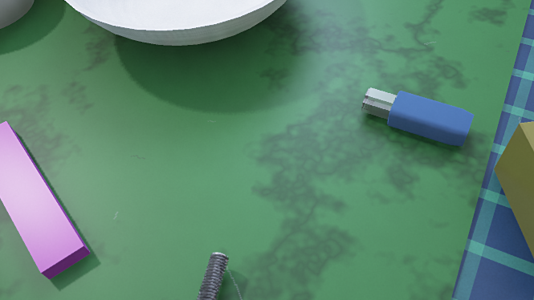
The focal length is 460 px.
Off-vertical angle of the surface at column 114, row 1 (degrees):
55
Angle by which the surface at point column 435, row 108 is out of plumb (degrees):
90
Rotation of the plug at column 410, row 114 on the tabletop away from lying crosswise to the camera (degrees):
27
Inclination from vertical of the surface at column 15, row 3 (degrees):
15
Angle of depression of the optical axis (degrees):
52
